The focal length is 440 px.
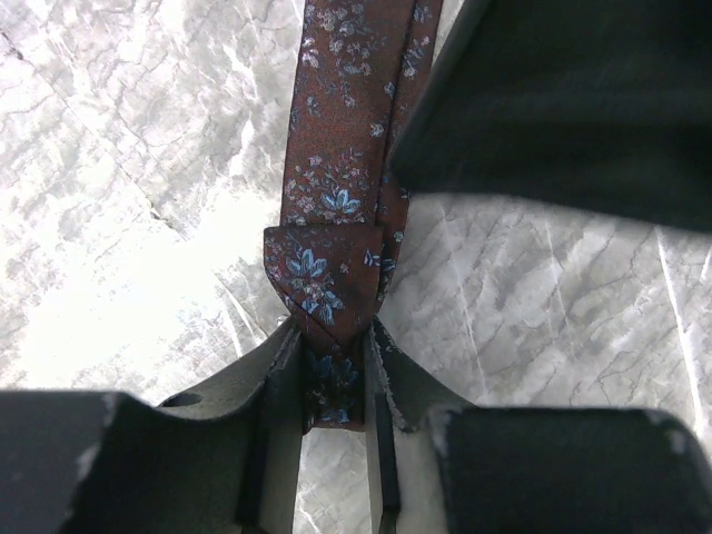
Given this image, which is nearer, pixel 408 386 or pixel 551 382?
pixel 408 386

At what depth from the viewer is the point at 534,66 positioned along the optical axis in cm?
7.8

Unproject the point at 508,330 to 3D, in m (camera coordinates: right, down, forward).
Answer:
(0.057, 0.022, 0.159)

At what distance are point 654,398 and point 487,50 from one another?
0.508 ft

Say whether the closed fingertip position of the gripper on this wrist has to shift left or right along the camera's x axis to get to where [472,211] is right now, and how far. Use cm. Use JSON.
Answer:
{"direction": "right", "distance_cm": 4.7}

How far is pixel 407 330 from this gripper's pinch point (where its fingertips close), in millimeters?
27

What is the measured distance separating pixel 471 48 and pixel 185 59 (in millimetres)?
101

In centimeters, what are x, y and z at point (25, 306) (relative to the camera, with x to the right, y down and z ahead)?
(-11.3, 1.3, 14.8)

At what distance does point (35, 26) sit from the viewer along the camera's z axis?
137mm

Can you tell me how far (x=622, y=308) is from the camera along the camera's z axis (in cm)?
16.0

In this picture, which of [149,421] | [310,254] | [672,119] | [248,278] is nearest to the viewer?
[149,421]

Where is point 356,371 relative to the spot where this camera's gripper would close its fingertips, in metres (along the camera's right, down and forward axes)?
(0.006, 0.012, -0.023)

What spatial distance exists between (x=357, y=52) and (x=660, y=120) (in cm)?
8.7

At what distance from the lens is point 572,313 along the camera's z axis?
16.0 centimetres

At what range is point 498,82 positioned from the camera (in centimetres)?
8.3

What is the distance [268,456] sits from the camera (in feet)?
0.272

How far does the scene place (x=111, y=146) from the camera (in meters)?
0.143

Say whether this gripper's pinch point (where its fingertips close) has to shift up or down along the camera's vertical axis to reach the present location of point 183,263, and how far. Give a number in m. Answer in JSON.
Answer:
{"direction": "up", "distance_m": 0.020}

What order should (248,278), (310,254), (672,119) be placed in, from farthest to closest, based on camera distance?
(248,278)
(310,254)
(672,119)

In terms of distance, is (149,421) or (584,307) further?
(584,307)

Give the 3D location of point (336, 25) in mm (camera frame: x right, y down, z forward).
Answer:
(-5, -73, 129)

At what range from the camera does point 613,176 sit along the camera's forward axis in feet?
0.272

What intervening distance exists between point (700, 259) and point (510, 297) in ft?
0.240

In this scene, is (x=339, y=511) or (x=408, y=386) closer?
(x=408, y=386)

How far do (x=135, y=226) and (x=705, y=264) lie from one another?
0.206m

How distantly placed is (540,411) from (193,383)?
0.144m

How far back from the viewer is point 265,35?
14.1cm
